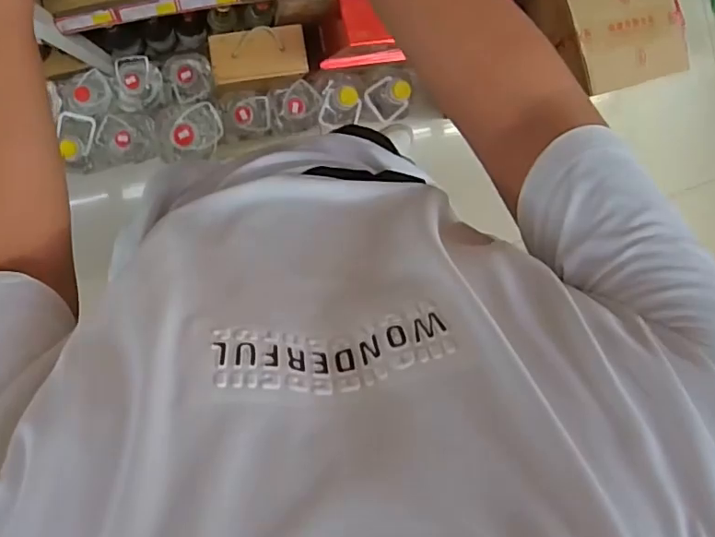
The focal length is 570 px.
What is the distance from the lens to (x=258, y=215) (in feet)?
1.232

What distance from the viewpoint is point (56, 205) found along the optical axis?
403mm

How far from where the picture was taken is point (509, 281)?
0.915 ft

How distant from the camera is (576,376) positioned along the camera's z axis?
21.8cm

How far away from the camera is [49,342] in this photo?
0.291 m

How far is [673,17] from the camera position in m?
0.961

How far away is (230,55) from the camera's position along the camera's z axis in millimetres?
1042

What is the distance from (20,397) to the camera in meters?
0.234
